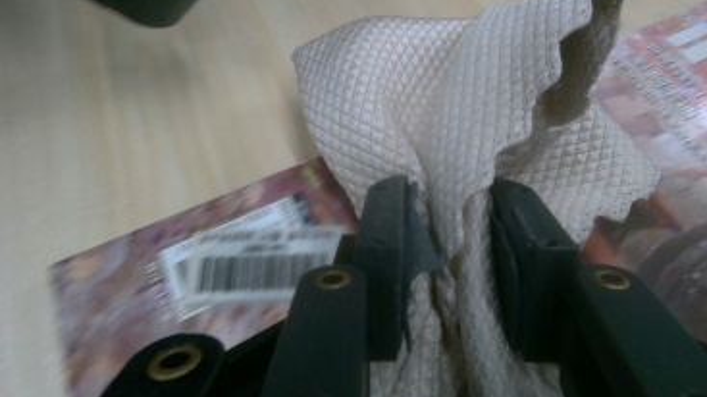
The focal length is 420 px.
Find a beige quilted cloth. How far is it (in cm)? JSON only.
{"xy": [463, 108], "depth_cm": 8.9}
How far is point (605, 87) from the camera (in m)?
0.144
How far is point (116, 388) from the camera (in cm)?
5.1
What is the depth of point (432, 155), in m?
0.090
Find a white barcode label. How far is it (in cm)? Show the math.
Pixel: (253, 261)
Opposite edges: (263, 229), (266, 298)
Size in pixels = √((266 - 263)² + (298 - 229)²) = 69 px
True size ≈ 1.8 cm
Depth = focal length · true size / size in pixels = 420 · 1.8 / 69 = 11.0 cm
